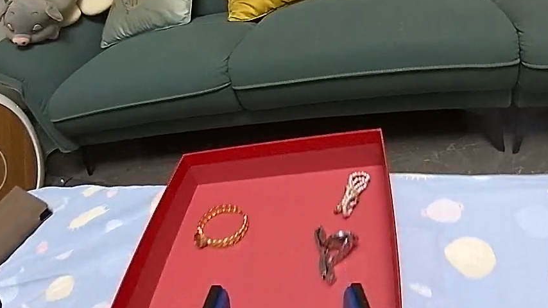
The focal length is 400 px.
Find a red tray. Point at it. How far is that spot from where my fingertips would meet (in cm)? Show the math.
Where the fingertips would meet: at (287, 299), depth ≈ 12.9 cm
Red tray: at (289, 184), depth ≈ 45.7 cm
Forward = object depth − fingertip depth = 45.7 − 12.9 = 32.8 cm
Right of the fingertips ≈ 0.5 cm
Down from the fingertips ≈ -4.4 cm
Total distance = √(forward² + right² + down²) = √(32.8² + 0.5² + (-4.4)²) = 33.1 cm
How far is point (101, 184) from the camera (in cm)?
135.6
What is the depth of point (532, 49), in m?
0.714
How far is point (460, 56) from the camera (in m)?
0.773
